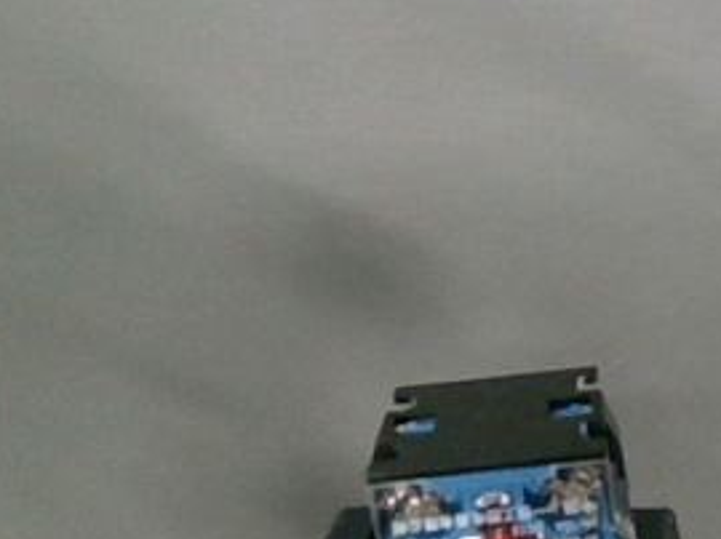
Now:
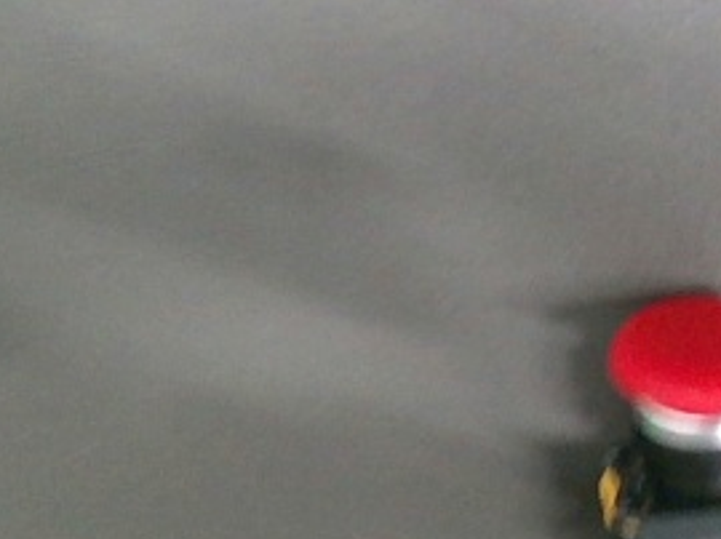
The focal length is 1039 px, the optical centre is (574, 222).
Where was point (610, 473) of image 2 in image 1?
out of view
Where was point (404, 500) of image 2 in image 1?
[669, 125]
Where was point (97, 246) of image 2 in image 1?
out of view
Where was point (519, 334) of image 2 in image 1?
out of view
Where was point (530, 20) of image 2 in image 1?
out of view
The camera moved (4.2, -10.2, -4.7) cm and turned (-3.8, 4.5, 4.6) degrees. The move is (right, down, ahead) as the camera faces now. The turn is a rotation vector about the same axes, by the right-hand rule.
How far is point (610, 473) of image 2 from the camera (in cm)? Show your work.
Same point in image 1: out of view, so can't triangulate
Estimated depth ≈ 23.9 cm
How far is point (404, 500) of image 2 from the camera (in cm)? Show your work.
Same point in image 1: (669, 125)
Lens distortion: small
Without the rotation = (669, 125) rotated by (3.8, -4.5, -4.6) degrees = (577, 51)
Parallax in y = 51 - 500 = -449 px
Pixels from centre = 51 - 222 = -171 px
Depth = (focal length · move down - pixels from centre · move ahead) / parallax = (1039 · (-10.2) - (-171) · (-4.7)) / (-449) = (-10597.8 - 803.7) / (-449) = -11401.5 / (-449) = 25.4 cm
